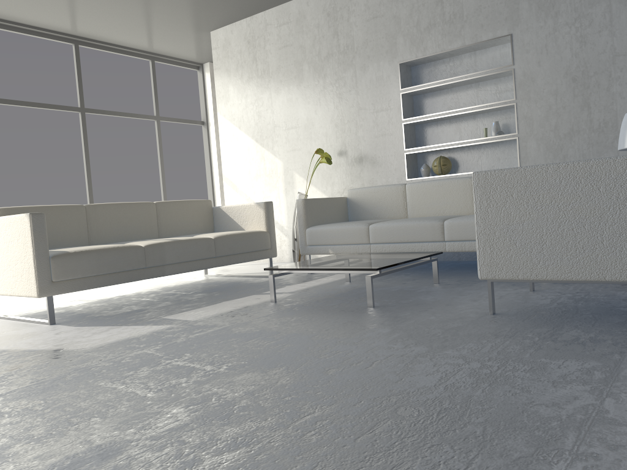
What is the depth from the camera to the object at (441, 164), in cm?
449.1
